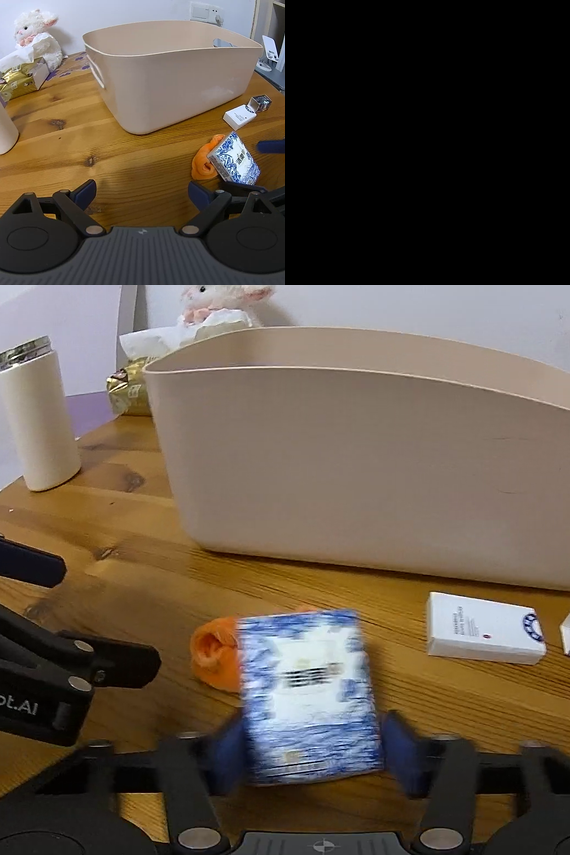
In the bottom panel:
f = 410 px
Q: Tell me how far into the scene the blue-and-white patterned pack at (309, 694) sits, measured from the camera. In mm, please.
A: Roughly 128 millimetres.
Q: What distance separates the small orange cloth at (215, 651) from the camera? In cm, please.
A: Close to 16.3 centimetres.
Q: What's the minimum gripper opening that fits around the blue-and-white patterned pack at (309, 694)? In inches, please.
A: Around 1.7 inches across.
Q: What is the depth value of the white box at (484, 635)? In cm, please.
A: Approximately 17.9 centimetres.
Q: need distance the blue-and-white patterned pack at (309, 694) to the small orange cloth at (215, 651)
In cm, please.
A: approx 5.4 centimetres
